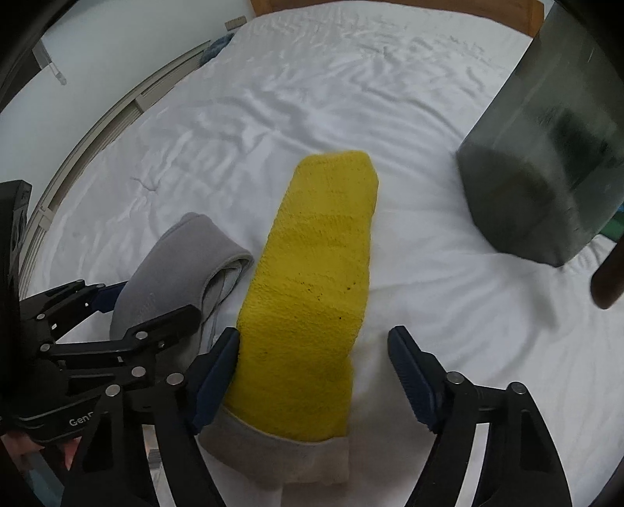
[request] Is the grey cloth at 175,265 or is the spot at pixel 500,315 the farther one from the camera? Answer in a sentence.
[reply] Comparing the spot at pixel 500,315 and the grey cloth at 175,265, the more distant object is the grey cloth at 175,265.
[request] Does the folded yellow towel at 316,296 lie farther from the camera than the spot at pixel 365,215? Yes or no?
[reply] No
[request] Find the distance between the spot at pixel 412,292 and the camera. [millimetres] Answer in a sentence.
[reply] The estimated depth of the spot at pixel 412,292 from the camera is 125 mm.
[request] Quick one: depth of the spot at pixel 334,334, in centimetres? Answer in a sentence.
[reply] The camera is separated from the spot at pixel 334,334 by 10.0 cm.
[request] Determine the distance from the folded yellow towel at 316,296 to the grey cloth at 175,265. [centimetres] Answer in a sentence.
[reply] The estimated distance from the grey cloth at 175,265 to the folded yellow towel at 316,296 is 8.7 cm.
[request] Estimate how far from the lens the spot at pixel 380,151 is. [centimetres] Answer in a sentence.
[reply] Looking through the camera, the spot at pixel 380,151 is about 18.0 cm away.
